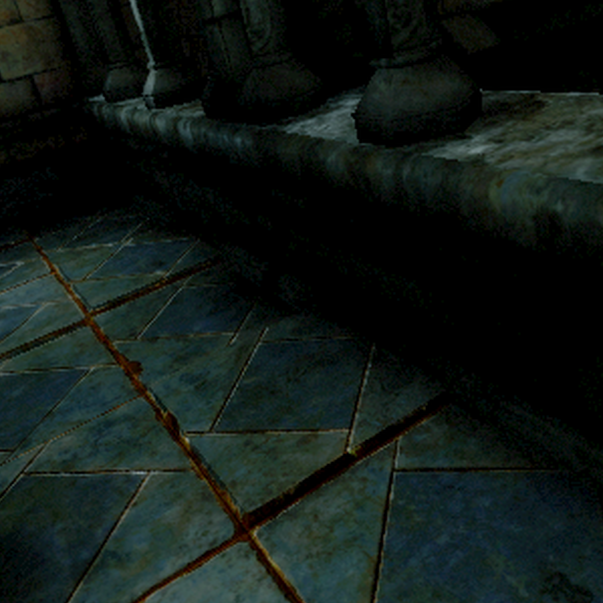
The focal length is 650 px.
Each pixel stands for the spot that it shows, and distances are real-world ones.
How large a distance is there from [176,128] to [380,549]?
228 cm

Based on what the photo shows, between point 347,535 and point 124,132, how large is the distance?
320 cm

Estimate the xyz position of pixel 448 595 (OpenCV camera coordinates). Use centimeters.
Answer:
(35, 68, 155)

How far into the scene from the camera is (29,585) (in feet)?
6.28

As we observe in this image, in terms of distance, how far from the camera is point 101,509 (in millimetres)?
2119

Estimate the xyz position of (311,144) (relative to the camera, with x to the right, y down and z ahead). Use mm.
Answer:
(37, -534, 2134)

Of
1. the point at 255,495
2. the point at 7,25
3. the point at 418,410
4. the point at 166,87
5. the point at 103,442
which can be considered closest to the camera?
the point at 255,495

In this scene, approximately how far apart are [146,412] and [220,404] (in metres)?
0.33

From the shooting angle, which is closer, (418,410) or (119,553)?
(119,553)

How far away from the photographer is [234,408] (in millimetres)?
2362

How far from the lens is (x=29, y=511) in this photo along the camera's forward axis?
2198mm

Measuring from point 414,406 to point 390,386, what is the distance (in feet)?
0.49

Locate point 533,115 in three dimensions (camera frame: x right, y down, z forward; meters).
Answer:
(0.68, -0.54, 1.81)

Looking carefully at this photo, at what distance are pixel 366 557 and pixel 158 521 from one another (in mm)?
664

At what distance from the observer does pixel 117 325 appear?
3.30 meters

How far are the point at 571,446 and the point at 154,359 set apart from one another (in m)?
1.79

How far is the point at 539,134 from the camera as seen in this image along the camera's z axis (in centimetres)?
164

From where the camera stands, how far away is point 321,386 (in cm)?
235

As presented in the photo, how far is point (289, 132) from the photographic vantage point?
92.2 inches

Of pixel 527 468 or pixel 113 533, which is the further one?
pixel 113 533

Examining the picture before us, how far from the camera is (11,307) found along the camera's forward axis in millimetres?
3856

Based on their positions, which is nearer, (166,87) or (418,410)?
(418,410)

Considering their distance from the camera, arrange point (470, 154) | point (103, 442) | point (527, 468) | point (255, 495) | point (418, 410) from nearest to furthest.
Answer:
point (470, 154) → point (527, 468) → point (255, 495) → point (418, 410) → point (103, 442)
